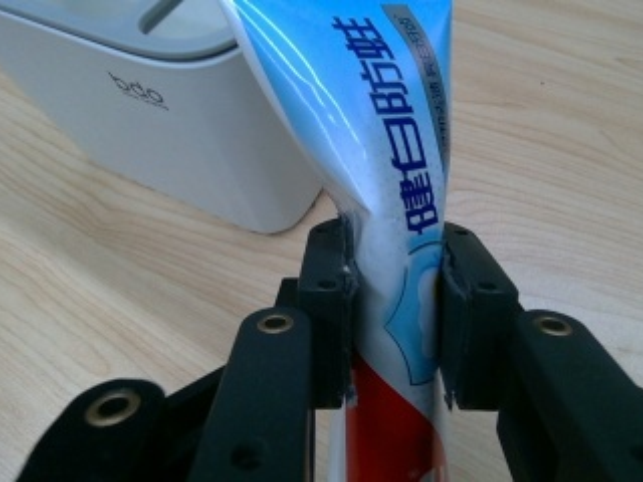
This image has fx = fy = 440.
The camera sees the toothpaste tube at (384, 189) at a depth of 8.0 cm.
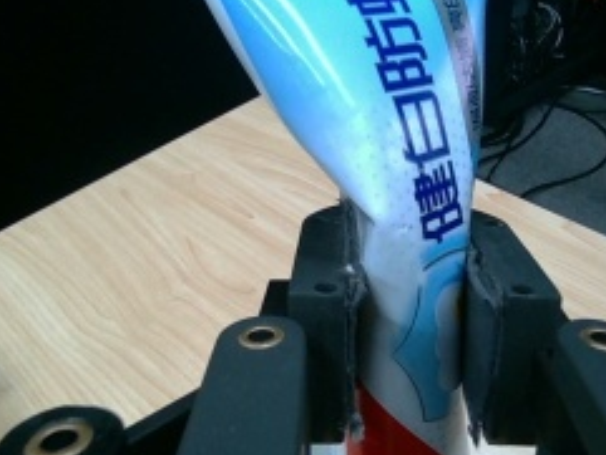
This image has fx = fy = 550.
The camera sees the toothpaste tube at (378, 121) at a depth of 7.9 cm.
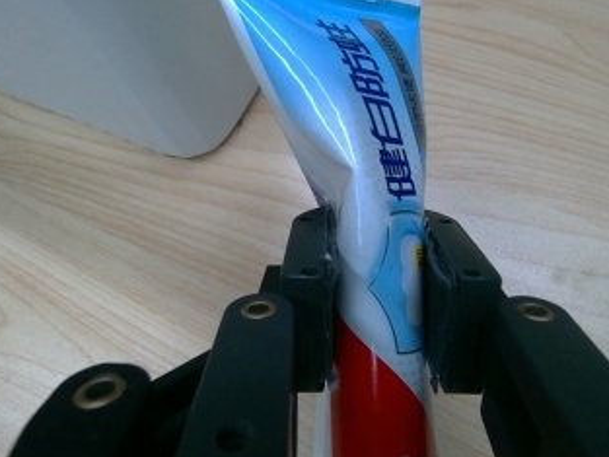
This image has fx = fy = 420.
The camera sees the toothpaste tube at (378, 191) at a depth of 8.2 cm.
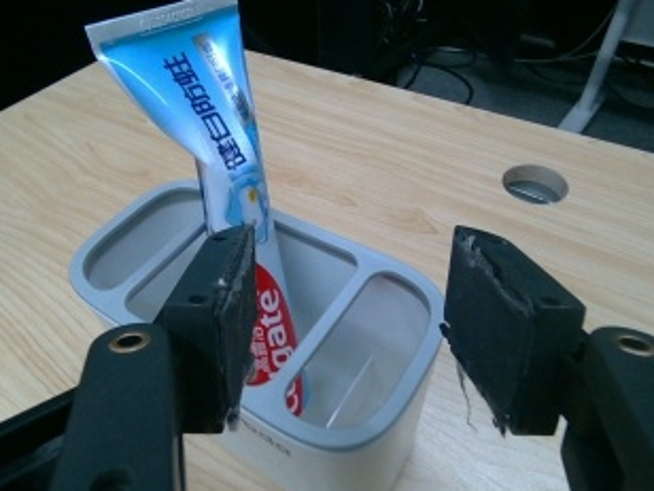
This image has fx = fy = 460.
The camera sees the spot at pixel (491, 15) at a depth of 152.0 cm.
